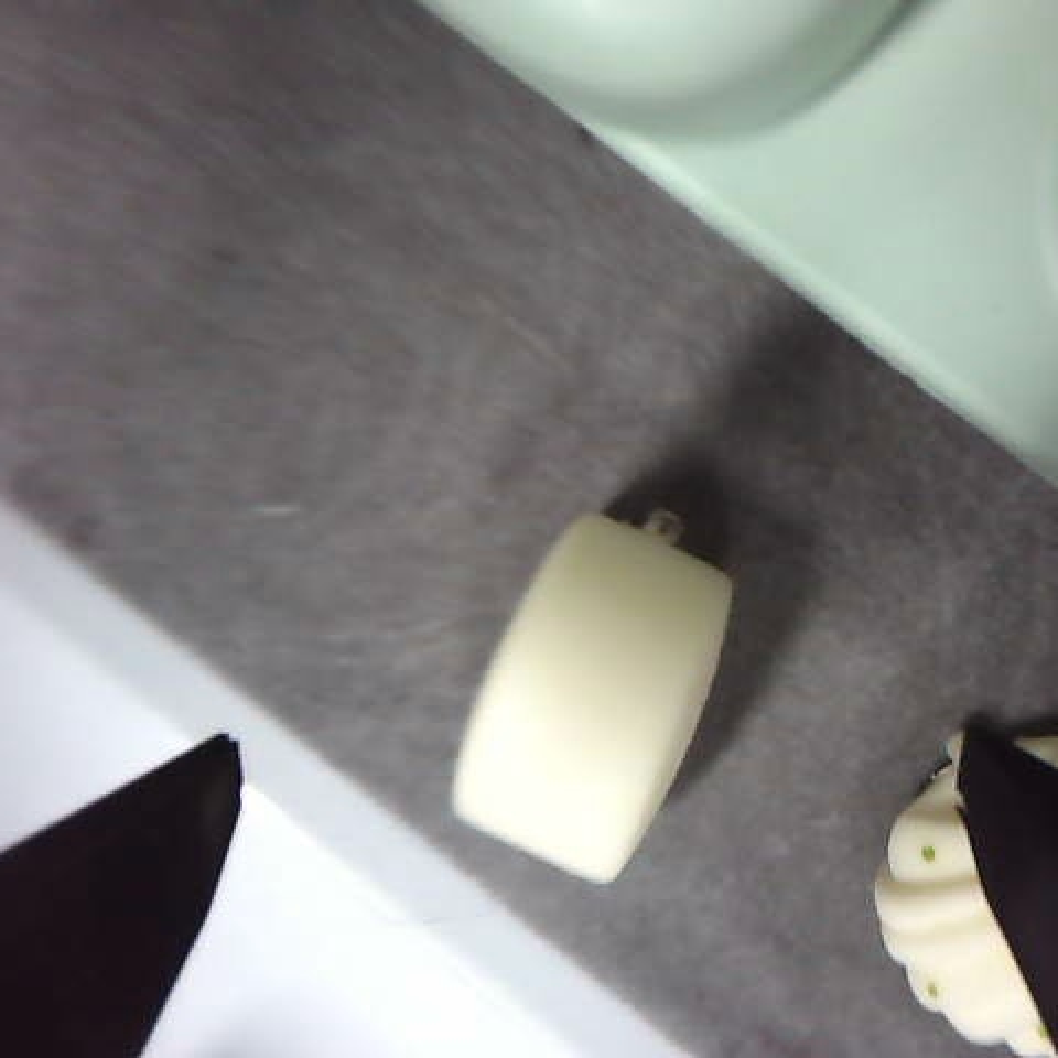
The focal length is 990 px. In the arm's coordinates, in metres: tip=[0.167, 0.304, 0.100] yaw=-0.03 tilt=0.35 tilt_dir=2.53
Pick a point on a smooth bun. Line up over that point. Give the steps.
Smooth bun: pixel (598, 693)
Going straight down, the gripper lands at: (675, 665)
Gap right in the picture ≈ -0.012 m
Gap up in the picture ≈ -0.005 m
Picture right, in the arm's axes = (cos(yaw), sin(yaw)) = (cos(-0.03), sin(-0.03)) = (1.000, -0.030)
Picture up, in the arm's axes = (-sin(yaw), cos(yaw)) = (0.030, 1.000)
Move = gap right × picture right + gap up × picture up = -0.012 × (1.000, -0.030) + (-0.005) × (0.030, 1.000) = (-0.012, -0.005) m
Goal = tip + move = (0.167, 0.304) + (-0.012, -0.005) = (0.155, 0.299) m
Length of the move = √((-0.012)² + (-0.005)²) = 0.013 m
Lined up already (within 0.02 m)? 0.013 < 0.02, so yes
